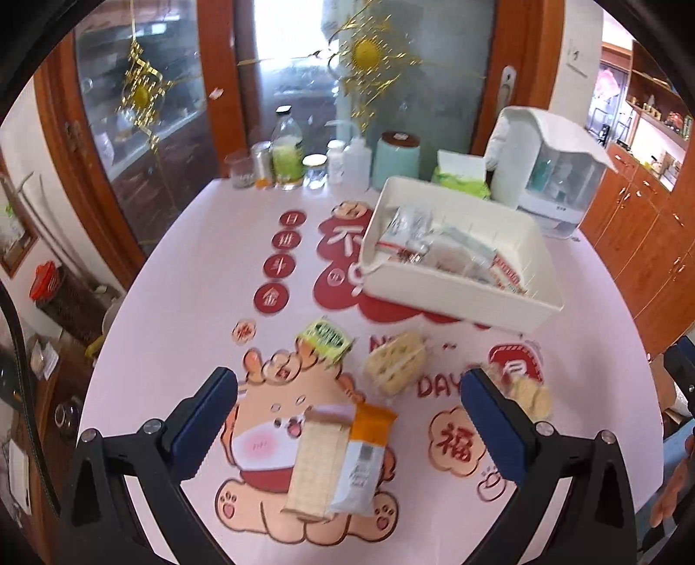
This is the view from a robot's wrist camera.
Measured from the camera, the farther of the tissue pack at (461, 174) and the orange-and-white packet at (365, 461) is the tissue pack.
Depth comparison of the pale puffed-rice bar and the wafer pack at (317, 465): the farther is the pale puffed-rice bar.
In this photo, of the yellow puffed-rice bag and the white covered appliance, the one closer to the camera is the yellow puffed-rice bag.
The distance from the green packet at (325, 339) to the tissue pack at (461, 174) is 494 millimeters.
